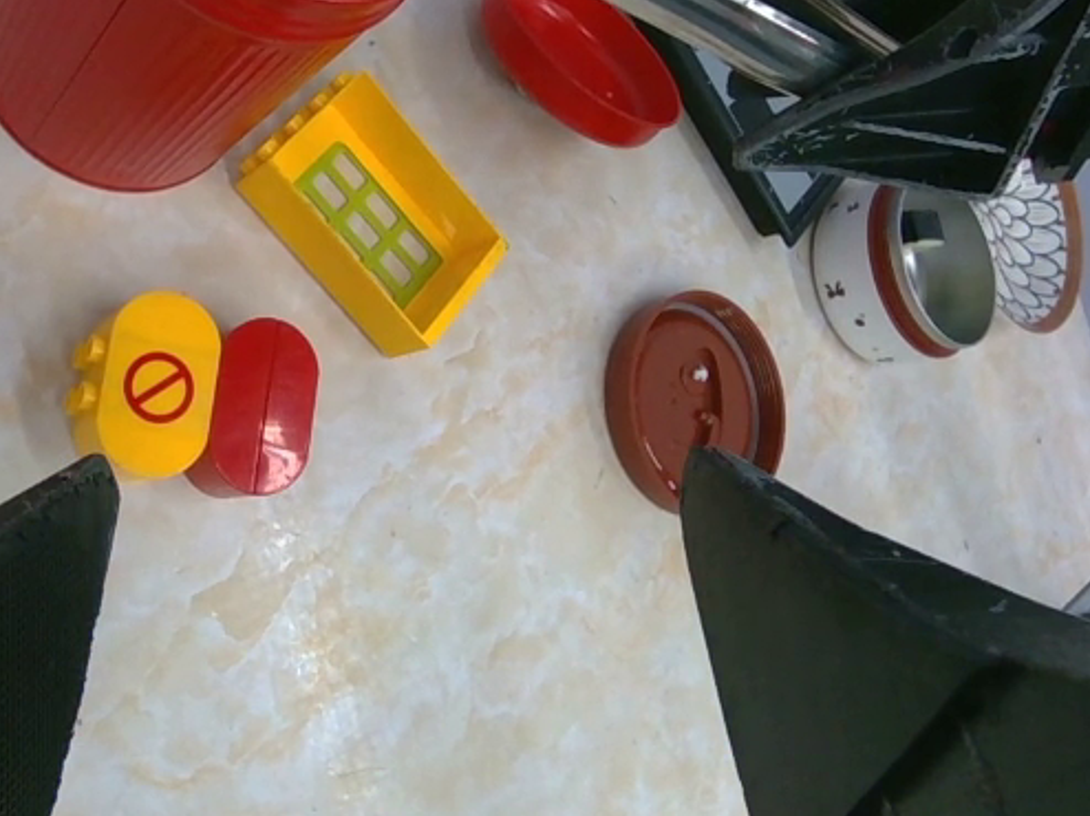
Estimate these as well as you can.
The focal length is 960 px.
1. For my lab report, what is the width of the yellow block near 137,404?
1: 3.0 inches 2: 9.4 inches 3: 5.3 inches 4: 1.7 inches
4
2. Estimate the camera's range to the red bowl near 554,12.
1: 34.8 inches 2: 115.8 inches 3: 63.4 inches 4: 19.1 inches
4
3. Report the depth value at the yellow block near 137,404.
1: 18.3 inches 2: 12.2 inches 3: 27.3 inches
2
